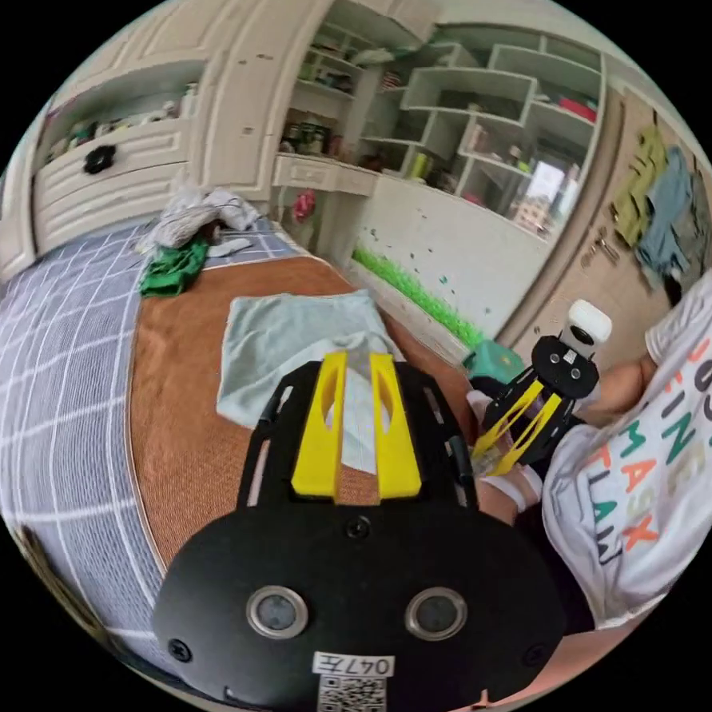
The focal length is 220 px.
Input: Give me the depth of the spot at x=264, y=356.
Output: Around 0.503 m.
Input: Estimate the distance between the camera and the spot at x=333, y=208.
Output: I'd say 2.218 m.
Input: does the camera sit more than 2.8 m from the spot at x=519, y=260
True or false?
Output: False.
